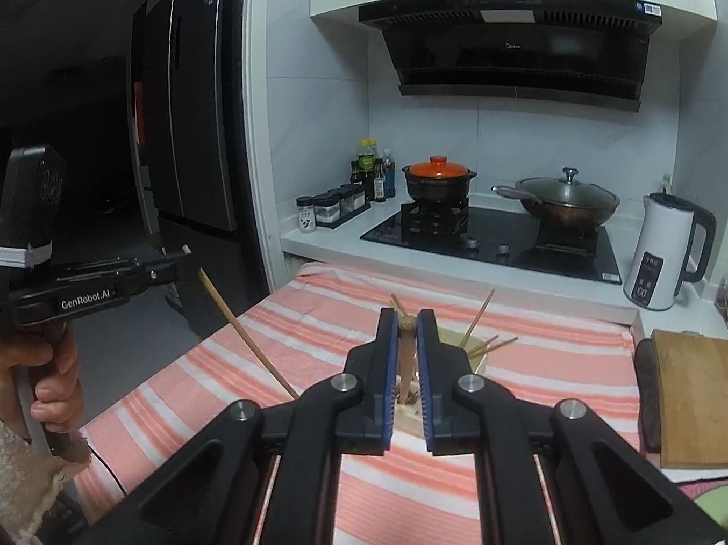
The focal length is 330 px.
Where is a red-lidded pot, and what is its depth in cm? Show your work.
Location: (436, 179)
Edge pixels: (405, 177), (470, 180)
Span in pixels = sqrt((470 - 405)^2 + (180 - 177)^2) = 65 px
Actual span ≈ 20.5 cm
Distance from the camera = focal length * actual span / span in pixels = 330 * 20.5 / 65 = 104.1 cm
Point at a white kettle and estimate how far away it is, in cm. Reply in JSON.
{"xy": [657, 274], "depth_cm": 55.5}
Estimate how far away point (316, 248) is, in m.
0.953
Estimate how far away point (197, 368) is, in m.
0.525
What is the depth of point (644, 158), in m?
0.949
